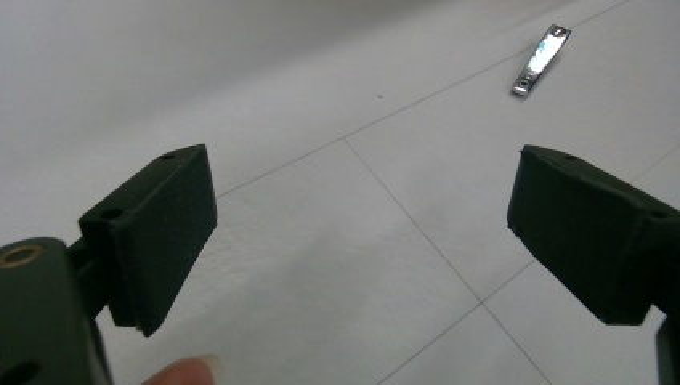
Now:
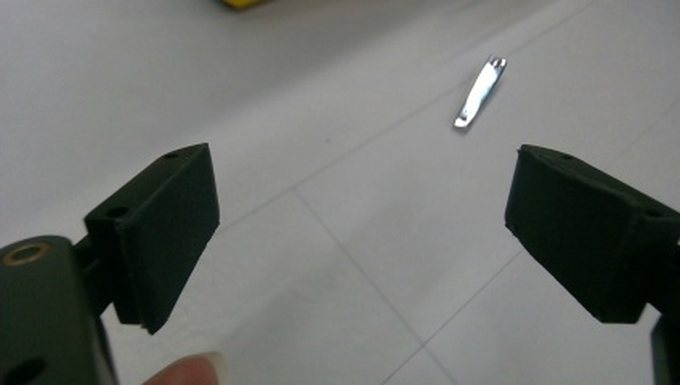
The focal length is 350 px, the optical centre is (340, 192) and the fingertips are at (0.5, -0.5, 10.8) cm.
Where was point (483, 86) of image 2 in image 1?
[543, 56]
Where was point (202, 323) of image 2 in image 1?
[244, 261]
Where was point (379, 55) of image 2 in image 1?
[432, 21]
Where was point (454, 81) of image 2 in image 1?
[512, 49]
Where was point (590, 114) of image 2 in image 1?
[662, 89]
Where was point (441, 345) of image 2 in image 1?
[500, 304]
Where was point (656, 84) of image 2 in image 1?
out of view
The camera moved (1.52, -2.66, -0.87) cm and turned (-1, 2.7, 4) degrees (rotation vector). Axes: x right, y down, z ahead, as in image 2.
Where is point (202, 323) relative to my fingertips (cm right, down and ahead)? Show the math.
Same point in image 1: (244, 261)
Lens distortion: small
Corrected for the turn = (244, 261) rotated by (1, -2.7, -4) degrees = (231, 263)
Parallax in y = 263 - 323 = -60 px
Pixels from centre = 263 - 192 = 71 px
Depth = (focal length * move down - pixels from centre * move ahead) / parallax = (350 * (-2.66) - 71 * (-0.87)) / (-60) = (-931 - (-61.77)) / (-60) = -869.23 / (-60) = 14.5 cm
Right of the camera = (x - centre x) * depth / focal length = (202 - 340) * 14.5 / 350 = -5.7 cm
Down from the camera = (y - centre y) * depth / focal length = (323 - 192) * 14.5 / 350 = 5.4 cm
Offset = (right, down, depth) - fingertips = (-5.7, 5.4, 14.5) - (0.5, -0.5, 10.8) = (-6.2, 5.9, 3.7) cm
Between the fingers? no
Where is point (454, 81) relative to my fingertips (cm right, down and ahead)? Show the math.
Same point in image 1: (512, 49)
Lens distortion: small
Corrected for the turn = (512, 49) rotated by (1, -2.7, -4) degrees = (483, 34)
Parallax in y = 34 - 81 = -47 px
Pixels from centre = 34 - 192 = -158 px
Depth = (focal length * move down - pixels from centre * move ahead) / parallax = (350 * (-2.66) - (-158) * (-0.87)) / (-47) = (-931 - 137.46) / (-47) = -1068.46 / (-47) = 22.7 cm
Right of the camera = (x - centre x) * depth / focal length = (454 - 340) * 22.7 / 350 = 7.4 cm
Down from the camera = (y - centre y) * depth / focal length = (81 - 192) * 22.7 / 350 = -7.2 cm
Offset = (right, down, depth) - fingertips = (7.4, -7.2, 22.7) - (0.5, -0.5, 10.8) = (6.9, -6.7, 11.9) cm
Between the fingers? no
